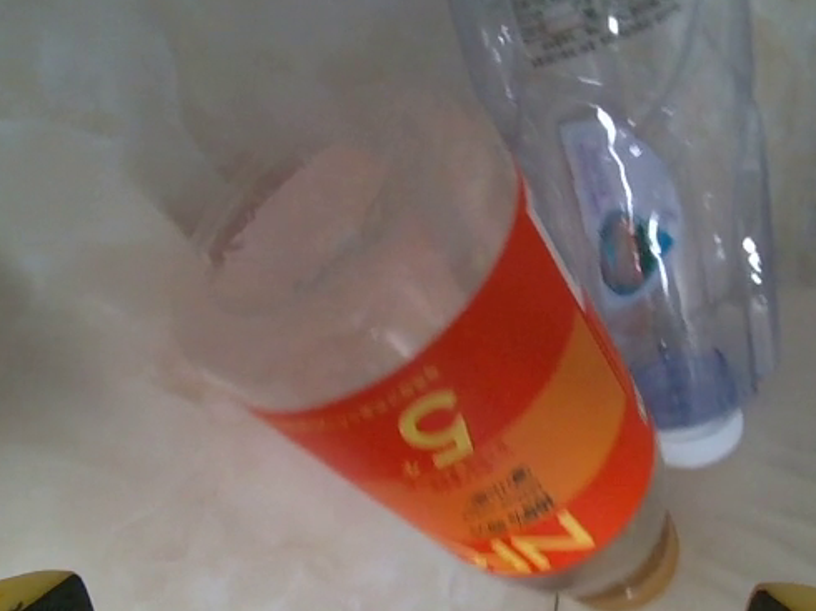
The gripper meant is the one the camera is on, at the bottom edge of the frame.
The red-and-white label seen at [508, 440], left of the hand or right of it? Right.
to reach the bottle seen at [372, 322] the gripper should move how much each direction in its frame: Left 0.6 cm; up 4.1 cm; forward 0.8 cm.
